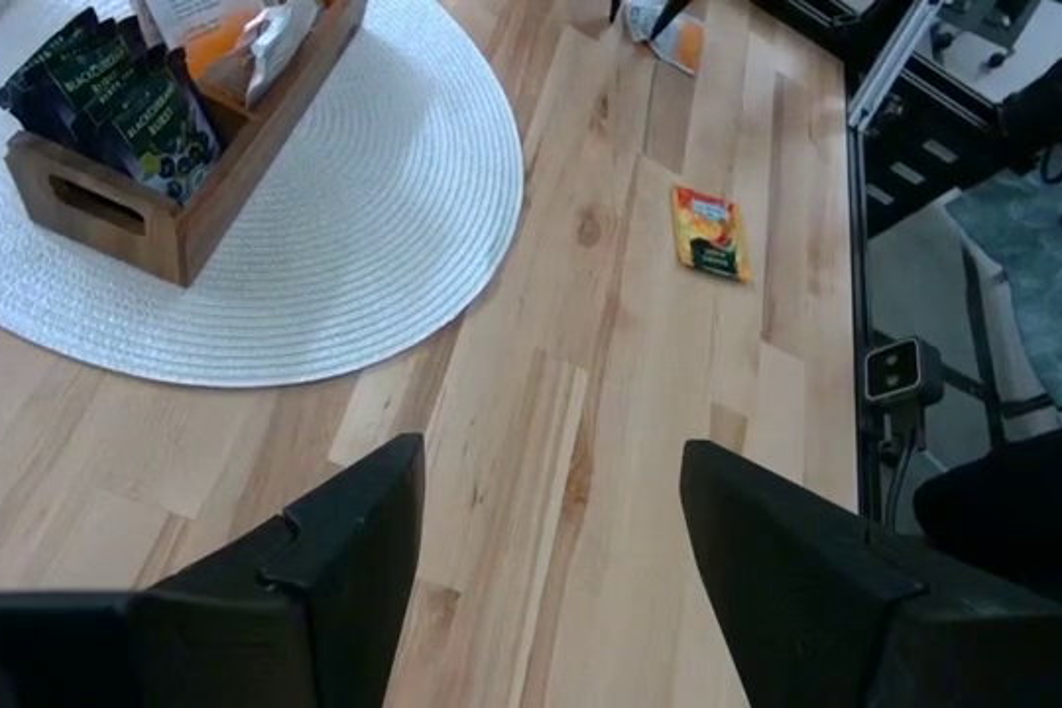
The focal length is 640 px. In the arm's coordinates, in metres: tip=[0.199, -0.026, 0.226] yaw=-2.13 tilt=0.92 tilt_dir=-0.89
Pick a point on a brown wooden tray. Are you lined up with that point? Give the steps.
Brown wooden tray: at (87, 203)
Going straight down, the gripper lands at: (339, 620)
Error right in the picture ~ -0.144 m
Error up in the picture ~ 0.162 m
Picture right, in the arm's axes = (cos(yaw), sin(yaw)) = (cos(-2.13), sin(-2.13)) = (-0.531, -0.848)
Picture up, in the arm's axes = (-sin(yaw), cos(yaw)) = (0.848, -0.531)
Move = error right * picture right + error up * picture up = -0.144 * (-0.531, -0.848) + 0.162 * (0.848, -0.531) = (0.214, 0.036) m
Goal = tip + move = (0.199, -0.026) + (0.214, 0.036) = (0.413, 0.010) m
Distance to move = sqrt(0.214**2 + 0.036**2) = 0.217 m
Lined up (within 0.02 m)? 0.217 >= 0.02, so no
